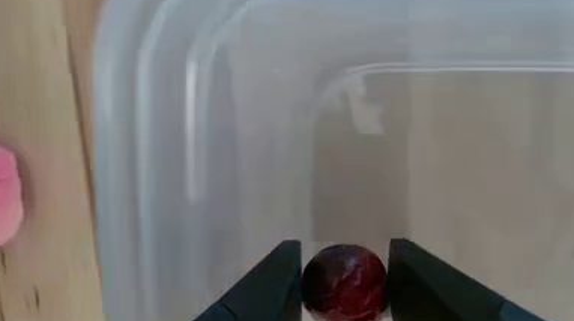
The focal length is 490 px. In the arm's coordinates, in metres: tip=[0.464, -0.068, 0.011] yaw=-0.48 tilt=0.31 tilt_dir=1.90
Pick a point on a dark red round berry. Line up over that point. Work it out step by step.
Dark red round berry: at (343, 278)
Spot straight below the gripper: (346, 262)
Error right in the picture ≈ 0.001 m
Error up in the picture ≈ 0.000 m
Picture right, in the arm's axes = (cos(yaw), sin(yaw)) = (cos(-0.48), sin(-0.48)) = (0.887, -0.462)
Picture up, in the arm's axes = (-sin(yaw), cos(yaw)) = (0.462, 0.887)
Move = error right * picture right + error up * picture up = 0.001 * (0.887, -0.462) + 0.000 * (0.462, 0.887) = (0.001, 0.000) m
Target = tip + move = (0.464, -0.068) + (0.001, 0.000) = (0.465, -0.068) m
Distance to move = sqrt(0.001^2 + 0.000^2) = 0.001 m
Lined up before the move (within 0.02 m)? 0.001 < 0.02, so yes
